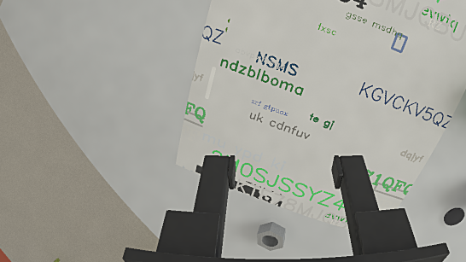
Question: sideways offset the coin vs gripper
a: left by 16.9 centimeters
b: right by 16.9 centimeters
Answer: b

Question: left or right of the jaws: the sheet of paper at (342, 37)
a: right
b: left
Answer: a

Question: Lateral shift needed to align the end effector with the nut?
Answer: Left by 0.7 centimeters.

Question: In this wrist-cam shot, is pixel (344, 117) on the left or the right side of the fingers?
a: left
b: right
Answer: b

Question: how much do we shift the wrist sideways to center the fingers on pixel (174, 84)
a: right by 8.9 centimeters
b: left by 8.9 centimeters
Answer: b

